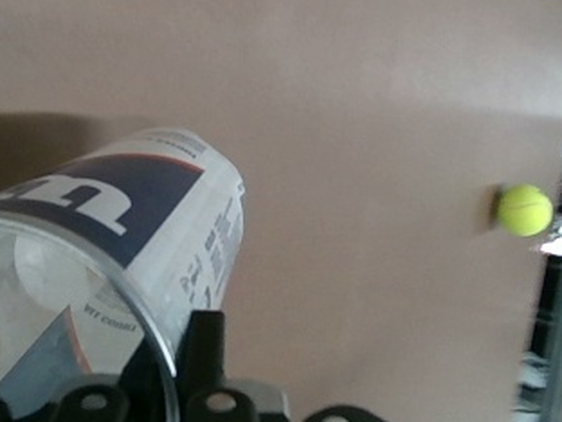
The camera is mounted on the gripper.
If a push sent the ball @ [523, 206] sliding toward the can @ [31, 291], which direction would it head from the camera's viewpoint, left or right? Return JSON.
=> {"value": "left"}
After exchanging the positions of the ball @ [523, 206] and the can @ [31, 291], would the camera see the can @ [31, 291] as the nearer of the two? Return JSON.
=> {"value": "no"}
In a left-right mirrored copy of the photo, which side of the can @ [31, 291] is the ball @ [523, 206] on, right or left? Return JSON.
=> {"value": "left"}
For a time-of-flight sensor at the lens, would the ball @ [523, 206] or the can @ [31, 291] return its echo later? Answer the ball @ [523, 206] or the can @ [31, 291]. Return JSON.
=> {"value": "the ball"}
